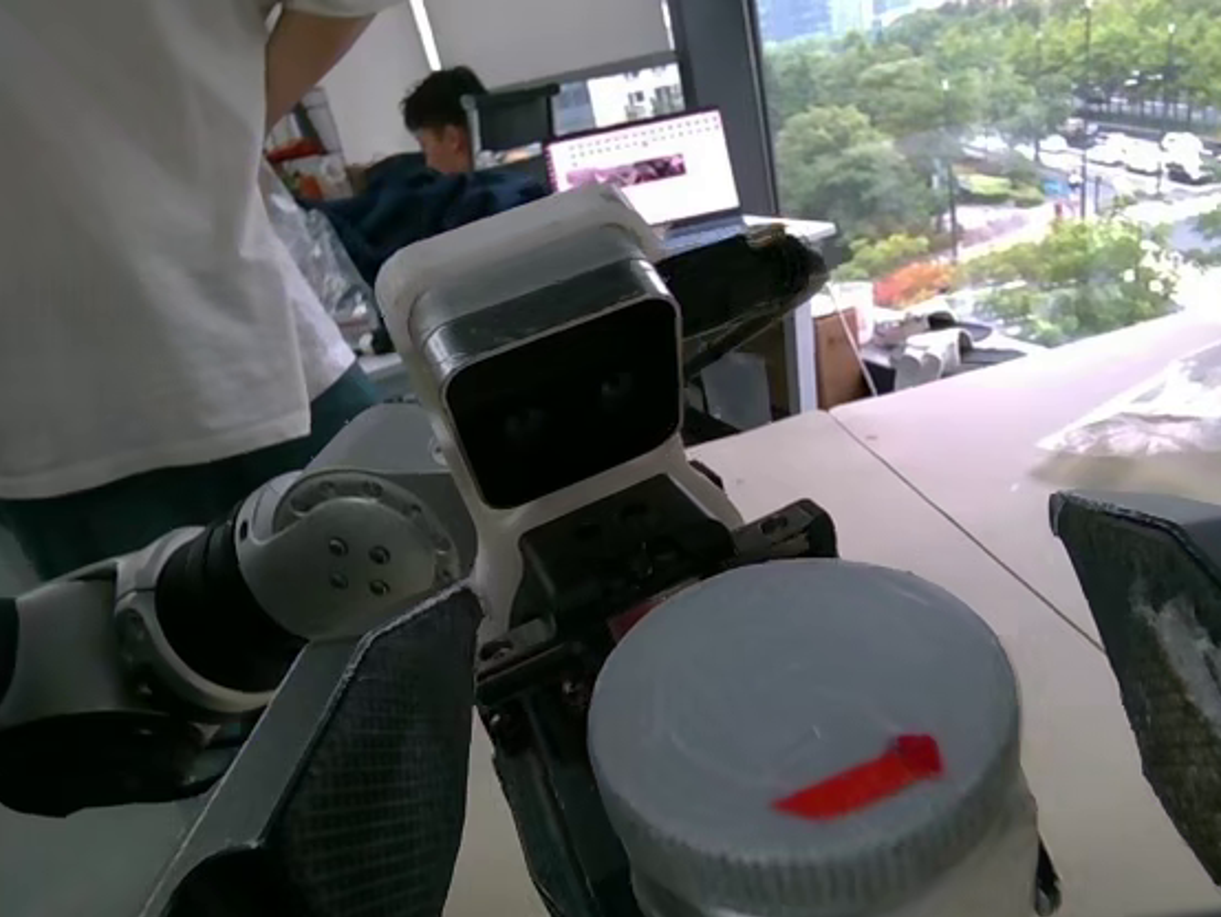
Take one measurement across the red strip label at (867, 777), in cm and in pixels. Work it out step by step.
Real size ≈ 1.5 cm
Edge pixels: (784, 812), (937, 749)
Apparent size = √((937 - 784)² + (812 - 749)²) = 165 px
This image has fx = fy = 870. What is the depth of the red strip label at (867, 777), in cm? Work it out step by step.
Distance = focal length · real size / apparent size = 870 · 1.5 / 165 = 7.9 cm
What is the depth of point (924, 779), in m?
0.08
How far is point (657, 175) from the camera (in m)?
1.51
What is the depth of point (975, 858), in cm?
7.6
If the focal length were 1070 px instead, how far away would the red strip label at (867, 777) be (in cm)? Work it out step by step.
Distance = focal length · real size / apparent size = 1070 · 1.5 / 165 = 9.7 cm
